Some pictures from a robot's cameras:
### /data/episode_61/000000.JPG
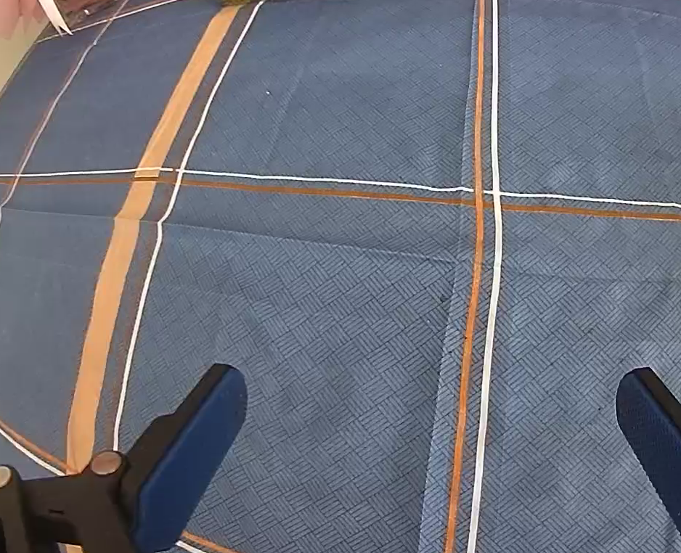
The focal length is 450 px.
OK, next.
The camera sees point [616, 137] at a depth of 20 cm.
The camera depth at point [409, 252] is 21 cm.
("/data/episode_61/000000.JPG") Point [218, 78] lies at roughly 30 cm from the camera.
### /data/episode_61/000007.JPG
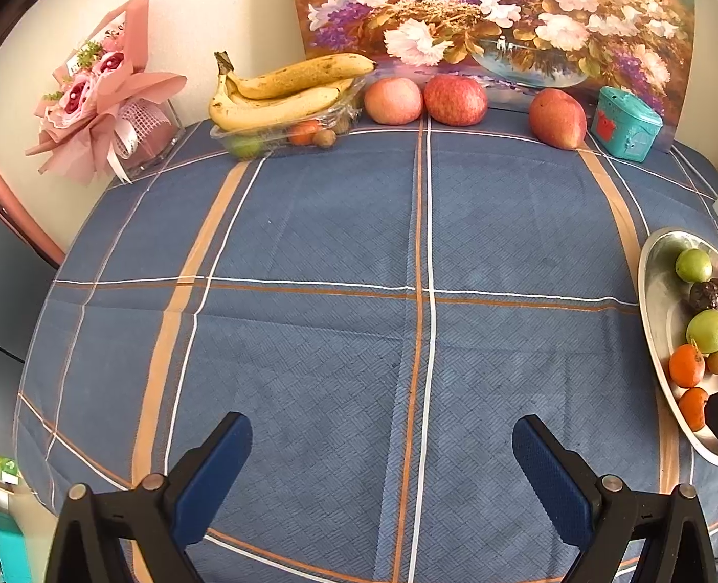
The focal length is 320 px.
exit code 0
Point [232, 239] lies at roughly 29 cm from the camera.
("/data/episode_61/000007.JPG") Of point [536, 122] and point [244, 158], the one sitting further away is point [244, 158].
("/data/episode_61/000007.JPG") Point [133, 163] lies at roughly 44 cm from the camera.
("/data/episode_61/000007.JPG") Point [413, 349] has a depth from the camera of 20 cm.
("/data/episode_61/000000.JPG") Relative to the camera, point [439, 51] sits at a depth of 25 cm.
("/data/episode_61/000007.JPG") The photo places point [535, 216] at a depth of 24 cm.
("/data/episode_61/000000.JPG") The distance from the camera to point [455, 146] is 23 cm.
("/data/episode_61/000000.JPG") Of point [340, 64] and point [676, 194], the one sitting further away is point [340, 64].
